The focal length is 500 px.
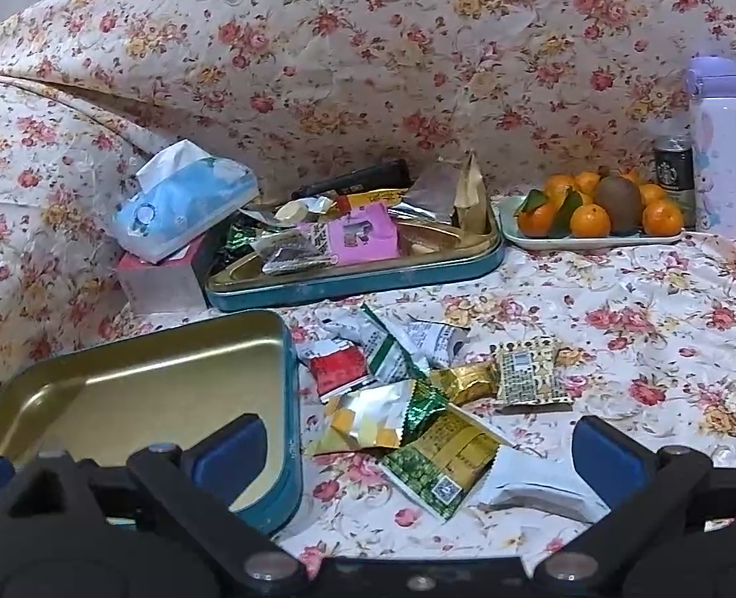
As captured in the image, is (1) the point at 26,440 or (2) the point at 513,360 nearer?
(2) the point at 513,360

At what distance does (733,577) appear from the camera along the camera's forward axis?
0.04m

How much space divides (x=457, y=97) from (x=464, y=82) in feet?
0.07

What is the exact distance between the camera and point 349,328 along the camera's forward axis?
1.365 ft

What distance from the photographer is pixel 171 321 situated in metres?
0.52

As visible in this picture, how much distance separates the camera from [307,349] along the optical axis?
41.6 cm

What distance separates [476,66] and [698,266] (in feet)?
0.99

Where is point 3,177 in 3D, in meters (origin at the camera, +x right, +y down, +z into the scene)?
(-0.400, -0.128, 0.439)

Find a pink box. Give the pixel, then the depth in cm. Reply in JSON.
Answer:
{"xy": [157, 278], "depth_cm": 51.3}

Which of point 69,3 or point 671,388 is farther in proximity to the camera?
point 69,3

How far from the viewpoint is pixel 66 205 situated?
0.48m

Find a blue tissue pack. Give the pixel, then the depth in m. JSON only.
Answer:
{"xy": [178, 200], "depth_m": 0.509}

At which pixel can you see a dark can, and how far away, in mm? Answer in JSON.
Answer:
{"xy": [672, 172], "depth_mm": 467}

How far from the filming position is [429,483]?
0.915 feet

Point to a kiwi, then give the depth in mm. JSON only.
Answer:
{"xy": [619, 204], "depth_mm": 460}

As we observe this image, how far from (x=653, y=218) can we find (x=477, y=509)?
1.131ft

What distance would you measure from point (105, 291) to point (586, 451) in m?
0.56

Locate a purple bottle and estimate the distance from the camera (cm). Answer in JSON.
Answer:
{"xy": [720, 148], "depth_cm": 39.3}

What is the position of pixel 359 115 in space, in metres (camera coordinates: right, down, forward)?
(-0.013, -0.208, 0.556)

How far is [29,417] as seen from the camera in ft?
1.37

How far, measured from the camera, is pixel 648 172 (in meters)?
0.53
